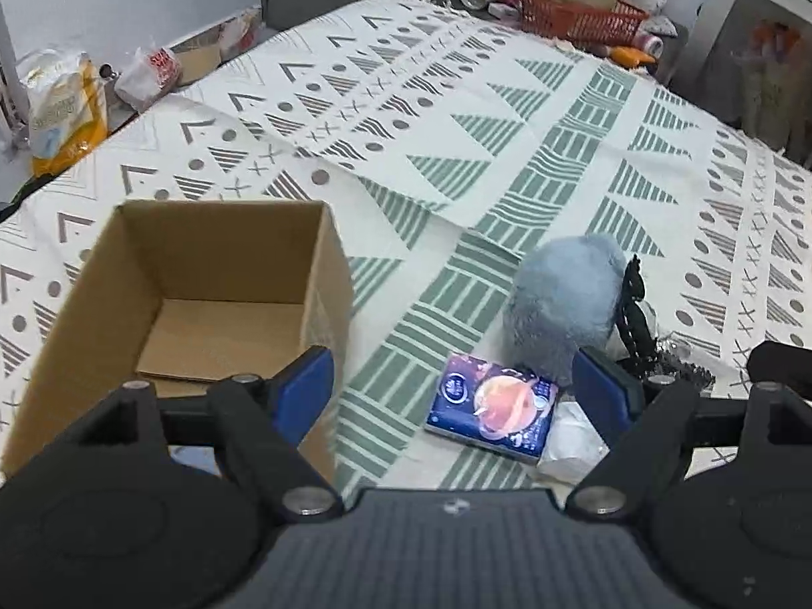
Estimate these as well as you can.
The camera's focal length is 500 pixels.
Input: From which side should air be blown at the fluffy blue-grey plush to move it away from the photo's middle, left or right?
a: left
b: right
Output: a
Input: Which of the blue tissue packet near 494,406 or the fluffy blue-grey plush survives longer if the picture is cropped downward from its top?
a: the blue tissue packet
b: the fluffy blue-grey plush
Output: a
